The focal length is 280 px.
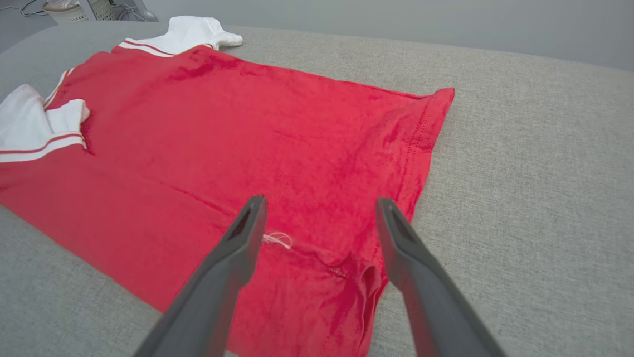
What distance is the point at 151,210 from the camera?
0.21 metres

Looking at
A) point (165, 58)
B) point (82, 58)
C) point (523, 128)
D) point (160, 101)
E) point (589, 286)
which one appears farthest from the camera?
point (82, 58)

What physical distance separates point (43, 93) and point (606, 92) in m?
0.65

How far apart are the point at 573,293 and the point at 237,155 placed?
0.820 feet

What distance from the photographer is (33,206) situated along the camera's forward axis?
229 mm

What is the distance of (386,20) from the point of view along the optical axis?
50.5 cm

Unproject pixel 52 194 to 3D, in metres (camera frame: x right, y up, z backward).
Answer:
(-0.240, -0.014, -0.233)

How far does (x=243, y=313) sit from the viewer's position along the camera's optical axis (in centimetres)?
16.6

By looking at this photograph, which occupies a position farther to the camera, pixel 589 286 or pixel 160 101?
pixel 160 101

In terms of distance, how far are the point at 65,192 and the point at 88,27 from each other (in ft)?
1.34

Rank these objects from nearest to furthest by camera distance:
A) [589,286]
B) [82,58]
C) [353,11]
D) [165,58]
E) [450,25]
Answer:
[589,286], [165,58], [82,58], [450,25], [353,11]

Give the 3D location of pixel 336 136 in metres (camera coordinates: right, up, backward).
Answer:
(0.017, 0.036, -0.239)

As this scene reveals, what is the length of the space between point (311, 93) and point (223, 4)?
53.1cm

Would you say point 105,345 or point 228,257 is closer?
point 228,257

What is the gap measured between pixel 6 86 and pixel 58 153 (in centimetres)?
25.7

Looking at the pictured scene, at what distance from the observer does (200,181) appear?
0.732ft

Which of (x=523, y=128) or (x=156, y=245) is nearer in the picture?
(x=156, y=245)

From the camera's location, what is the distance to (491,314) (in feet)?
0.52

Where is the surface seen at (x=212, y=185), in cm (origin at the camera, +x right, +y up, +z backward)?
(-8.5, -0.6, -21.9)

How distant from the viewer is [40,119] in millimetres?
271

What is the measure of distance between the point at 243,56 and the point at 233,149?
15.8 cm

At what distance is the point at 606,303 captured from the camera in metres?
0.16

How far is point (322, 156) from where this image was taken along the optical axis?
227 mm
